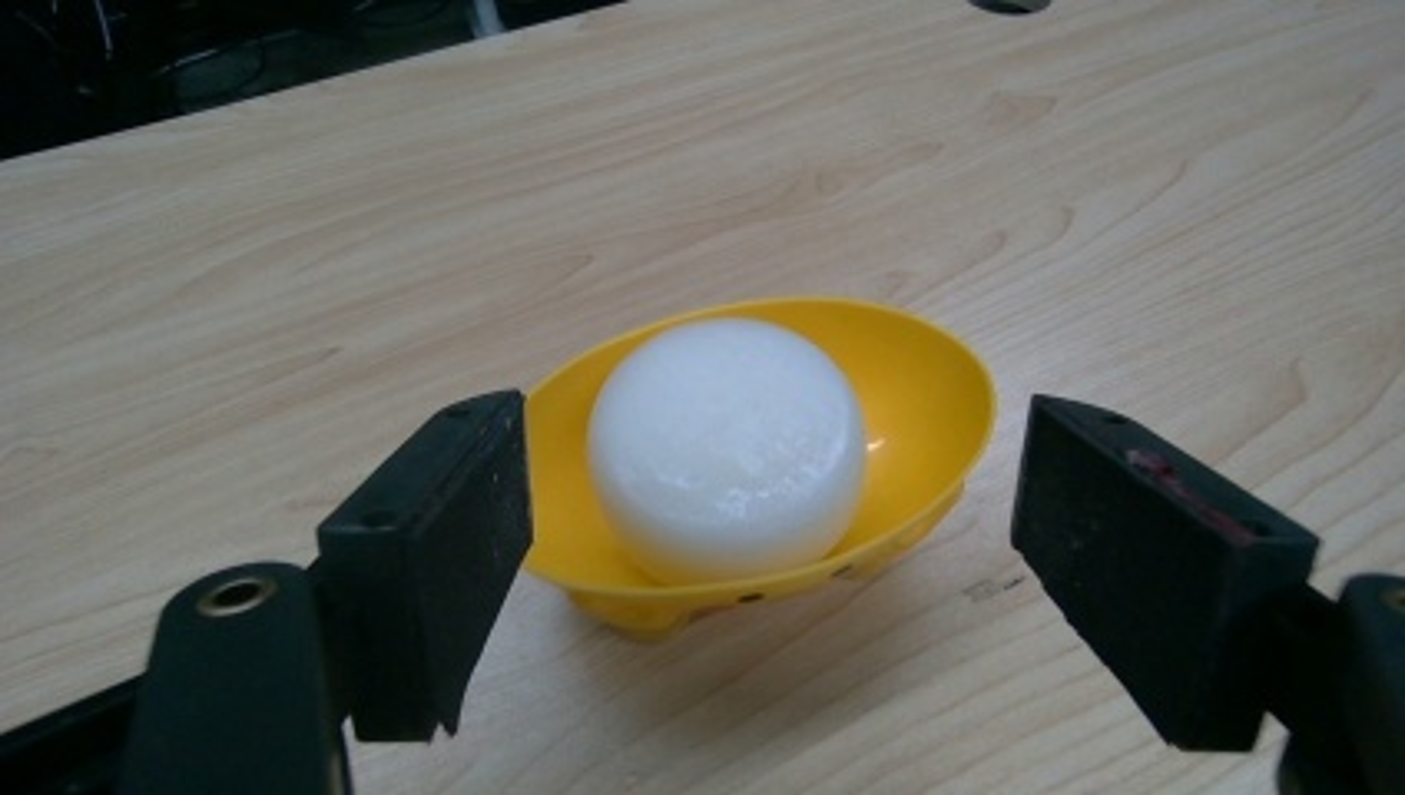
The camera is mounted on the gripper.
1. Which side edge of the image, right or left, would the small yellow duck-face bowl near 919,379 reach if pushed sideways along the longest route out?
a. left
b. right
a.
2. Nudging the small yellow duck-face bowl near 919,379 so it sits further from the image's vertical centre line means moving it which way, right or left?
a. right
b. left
a.
